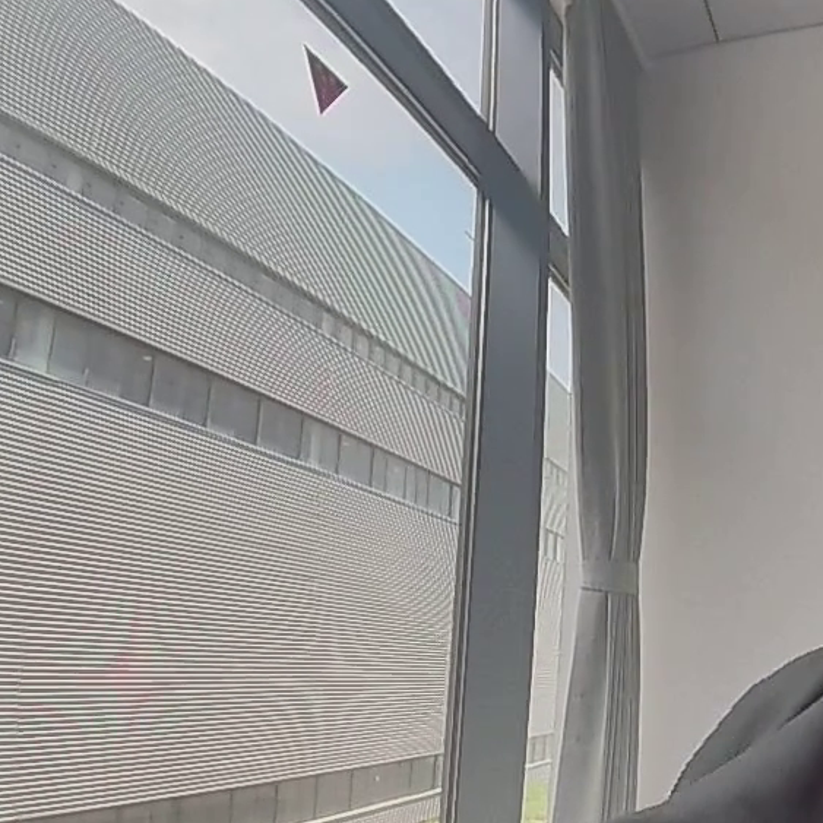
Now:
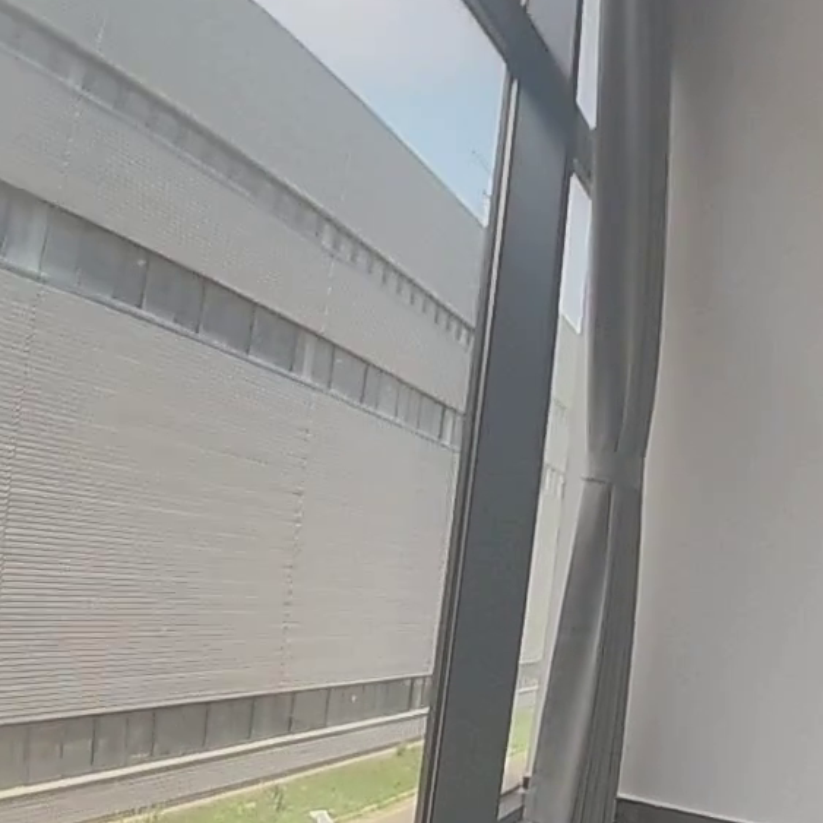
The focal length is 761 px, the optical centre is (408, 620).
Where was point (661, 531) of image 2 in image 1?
[660, 631]
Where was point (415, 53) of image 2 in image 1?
[386, 193]
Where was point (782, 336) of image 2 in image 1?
[767, 429]
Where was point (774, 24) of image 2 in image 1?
[739, 114]
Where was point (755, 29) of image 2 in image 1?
[721, 122]
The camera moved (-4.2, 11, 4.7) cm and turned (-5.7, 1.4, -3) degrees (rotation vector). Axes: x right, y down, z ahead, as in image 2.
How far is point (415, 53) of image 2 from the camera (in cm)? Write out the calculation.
Match in image 1: (386, 193)
Lens distortion: too large to triangulate
Estimated depth ≈ 130.7 cm
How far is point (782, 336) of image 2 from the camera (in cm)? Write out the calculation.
Match in image 1: (767, 429)
Lens distortion: too large to triangulate
Estimated depth ≈ 199.2 cm
